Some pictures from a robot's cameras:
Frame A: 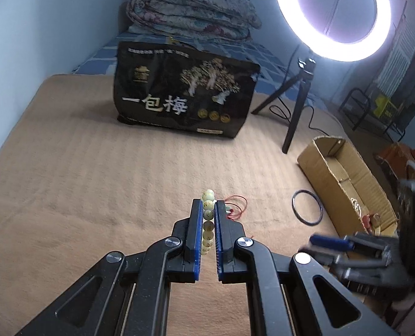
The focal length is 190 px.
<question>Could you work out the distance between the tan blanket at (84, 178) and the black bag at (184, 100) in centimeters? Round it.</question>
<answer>roughly 20 cm</answer>
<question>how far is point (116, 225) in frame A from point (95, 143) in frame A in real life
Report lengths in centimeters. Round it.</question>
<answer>roughly 15 cm</answer>
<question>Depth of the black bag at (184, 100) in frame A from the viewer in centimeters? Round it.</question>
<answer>roughly 29 cm</answer>
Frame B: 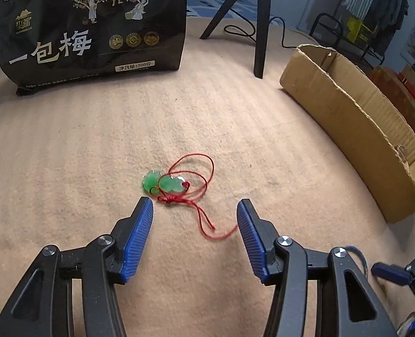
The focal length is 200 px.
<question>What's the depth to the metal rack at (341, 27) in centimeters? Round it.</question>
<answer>roughly 106 cm</answer>
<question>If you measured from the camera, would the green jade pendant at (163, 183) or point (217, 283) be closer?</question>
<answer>point (217, 283)</answer>
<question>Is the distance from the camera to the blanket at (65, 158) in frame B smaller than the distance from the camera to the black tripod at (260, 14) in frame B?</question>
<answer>yes</answer>
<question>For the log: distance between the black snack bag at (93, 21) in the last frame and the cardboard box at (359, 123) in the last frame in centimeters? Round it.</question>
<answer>roughly 30 cm</answer>
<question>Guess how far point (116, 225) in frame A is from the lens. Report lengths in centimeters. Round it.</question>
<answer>roughly 20 cm</answer>
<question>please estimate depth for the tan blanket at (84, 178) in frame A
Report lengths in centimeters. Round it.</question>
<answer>roughly 22 cm</answer>
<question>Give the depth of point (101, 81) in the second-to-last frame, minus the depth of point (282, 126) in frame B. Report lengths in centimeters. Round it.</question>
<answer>18 cm</answer>
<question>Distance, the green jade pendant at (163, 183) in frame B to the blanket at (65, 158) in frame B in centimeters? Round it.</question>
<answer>roughly 9 cm</answer>
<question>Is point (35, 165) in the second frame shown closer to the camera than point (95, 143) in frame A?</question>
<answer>yes</answer>
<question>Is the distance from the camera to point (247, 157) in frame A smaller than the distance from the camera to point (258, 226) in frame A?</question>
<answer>no</answer>
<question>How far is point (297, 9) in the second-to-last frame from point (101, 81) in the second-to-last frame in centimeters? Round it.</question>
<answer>roughly 45 cm</answer>
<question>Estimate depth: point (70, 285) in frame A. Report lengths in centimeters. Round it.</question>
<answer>roughly 14 cm</answer>
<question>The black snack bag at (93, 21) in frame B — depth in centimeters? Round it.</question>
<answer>roughly 13 cm</answer>
